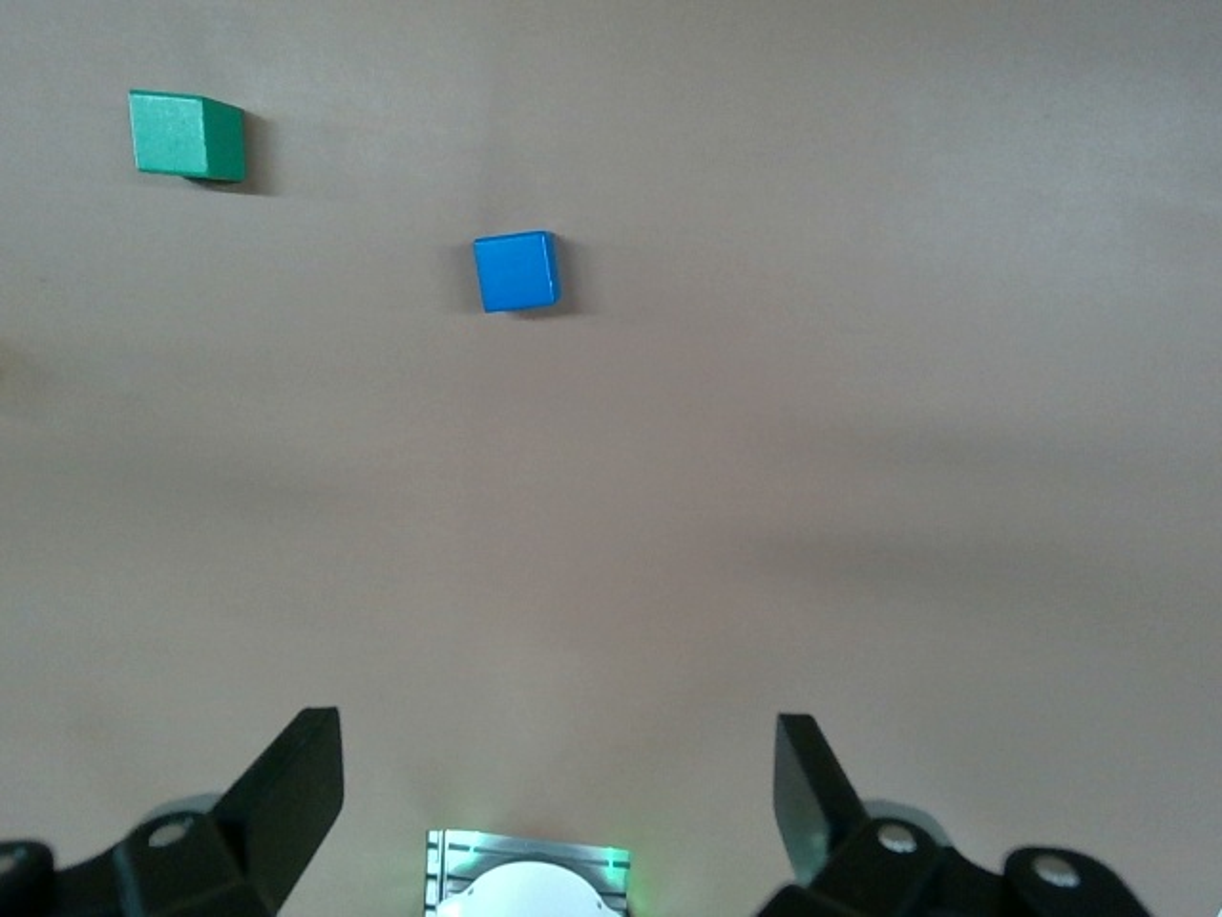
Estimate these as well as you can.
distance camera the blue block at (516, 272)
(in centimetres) 50.5
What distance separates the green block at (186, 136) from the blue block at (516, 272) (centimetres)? 23.0
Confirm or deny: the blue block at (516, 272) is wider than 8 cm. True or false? false
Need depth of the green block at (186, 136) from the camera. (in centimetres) 47.8
